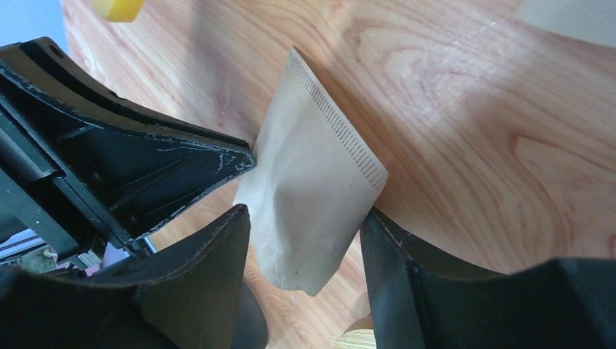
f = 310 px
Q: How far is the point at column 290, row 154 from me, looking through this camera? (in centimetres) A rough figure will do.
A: 16
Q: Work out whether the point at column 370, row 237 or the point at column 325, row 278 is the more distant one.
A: point at column 325, row 278
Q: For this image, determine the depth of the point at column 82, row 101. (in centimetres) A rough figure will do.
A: 14
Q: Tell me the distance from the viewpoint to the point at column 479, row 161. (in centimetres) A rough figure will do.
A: 11
